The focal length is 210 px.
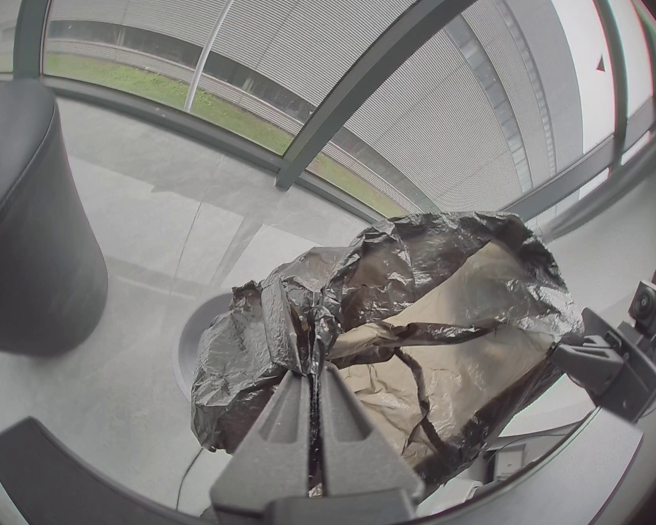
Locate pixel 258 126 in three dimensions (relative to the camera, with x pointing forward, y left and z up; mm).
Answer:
(760, 298, 600)

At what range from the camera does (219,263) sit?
573 millimetres

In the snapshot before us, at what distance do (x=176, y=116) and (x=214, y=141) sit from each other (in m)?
0.20

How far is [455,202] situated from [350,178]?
2.437 ft

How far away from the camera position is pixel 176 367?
0.755 ft

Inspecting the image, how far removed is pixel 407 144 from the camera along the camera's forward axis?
848 mm

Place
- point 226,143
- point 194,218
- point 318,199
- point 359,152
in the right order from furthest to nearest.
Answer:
point 318,199 > point 359,152 > point 226,143 > point 194,218

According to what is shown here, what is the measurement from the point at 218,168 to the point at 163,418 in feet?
2.77

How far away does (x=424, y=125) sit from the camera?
2.477 feet

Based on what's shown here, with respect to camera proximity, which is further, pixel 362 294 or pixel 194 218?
pixel 194 218

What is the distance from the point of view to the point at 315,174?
1.01m

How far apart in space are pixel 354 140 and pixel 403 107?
26.0 cm

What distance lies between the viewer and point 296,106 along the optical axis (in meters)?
0.70

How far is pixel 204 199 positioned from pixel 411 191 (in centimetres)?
107.6

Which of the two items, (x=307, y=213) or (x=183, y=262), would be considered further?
(x=307, y=213)

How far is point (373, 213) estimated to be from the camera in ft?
4.13

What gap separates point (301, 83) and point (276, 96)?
116 mm

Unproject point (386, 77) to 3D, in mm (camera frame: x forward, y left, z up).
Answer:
(501, -201, 584)

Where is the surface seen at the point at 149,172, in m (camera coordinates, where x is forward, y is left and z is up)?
(0.504, 0.597, 0.300)

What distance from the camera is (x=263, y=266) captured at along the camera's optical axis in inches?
26.30

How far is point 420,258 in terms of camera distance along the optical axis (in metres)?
0.10

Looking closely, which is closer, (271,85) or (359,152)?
(271,85)

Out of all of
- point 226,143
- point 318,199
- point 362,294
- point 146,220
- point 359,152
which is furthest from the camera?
point 318,199
